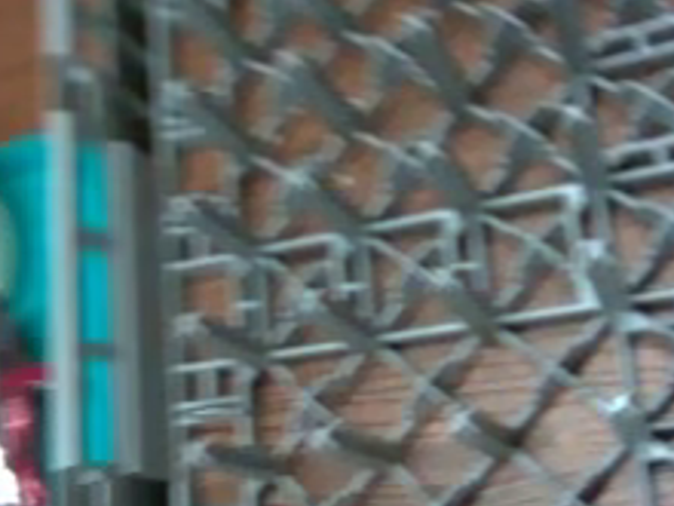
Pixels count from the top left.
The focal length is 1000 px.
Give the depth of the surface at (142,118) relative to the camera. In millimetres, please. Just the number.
507
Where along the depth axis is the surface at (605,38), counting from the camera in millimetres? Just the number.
458
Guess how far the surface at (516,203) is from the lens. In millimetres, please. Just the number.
451
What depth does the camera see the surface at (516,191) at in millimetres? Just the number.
459
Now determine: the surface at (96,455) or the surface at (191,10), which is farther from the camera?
surface at (191,10)
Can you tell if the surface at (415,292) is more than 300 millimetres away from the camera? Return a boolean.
true
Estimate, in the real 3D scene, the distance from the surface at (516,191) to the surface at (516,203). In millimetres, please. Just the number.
10
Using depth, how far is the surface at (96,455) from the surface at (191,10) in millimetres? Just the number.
237
